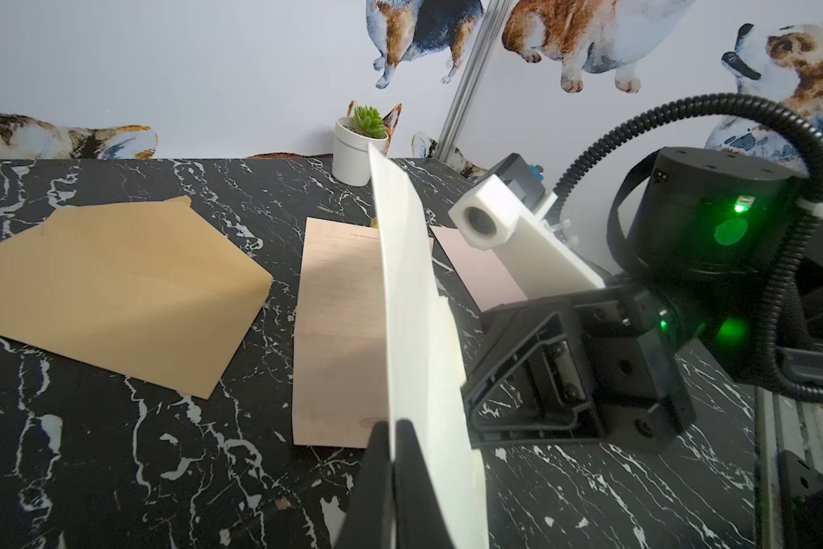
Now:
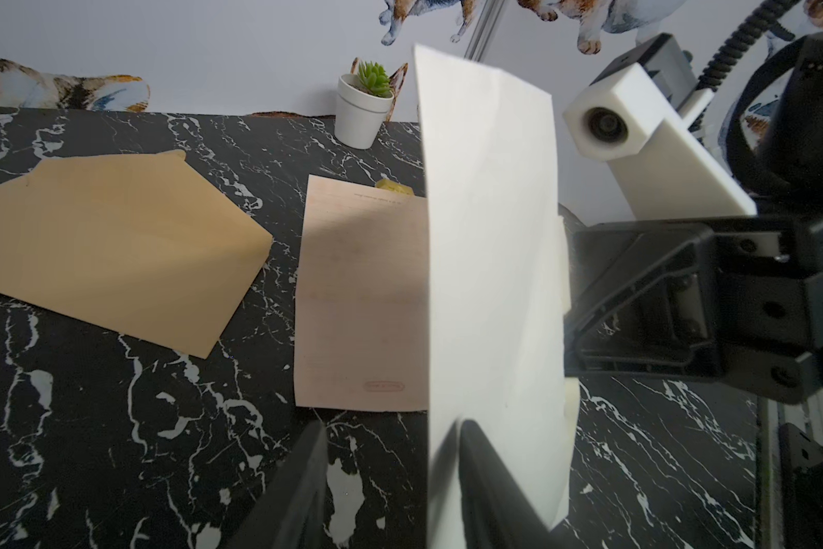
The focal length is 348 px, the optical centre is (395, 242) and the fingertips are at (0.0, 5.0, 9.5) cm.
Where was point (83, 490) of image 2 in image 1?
[89, 533]
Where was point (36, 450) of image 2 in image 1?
[45, 494]
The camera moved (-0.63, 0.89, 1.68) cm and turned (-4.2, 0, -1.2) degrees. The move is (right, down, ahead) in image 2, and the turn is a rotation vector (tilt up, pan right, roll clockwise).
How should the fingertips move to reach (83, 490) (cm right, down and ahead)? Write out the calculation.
In image 1: (89, 533)
Lens distortion: small
Without the rotation = (89, 533) rotated by (4.2, 0, 1.2) degrees = (100, 486)
Parallax in x = 100 - 83 = 17 px
Pixels from centre = 100 - 395 = -295 px
Depth = (focal length * move right - pixels from centre * move ahead) / parallax = (348 * (-0.63) - (-295) * 1.68) / 17 = (-219.24 - (-495.6)) / 17 = 276.36 / 17 = 16.3 cm
Right of the camera ≈ -14.6 cm
Down from the camera ≈ 10.9 cm
From the fingertips = (right, down, depth) - fingertips = (-14.6, 10.9, 16.3) - (0.0, 5.0, 9.5) = (-14.6, 5.9, 6.8) cm
Between the fingers? no
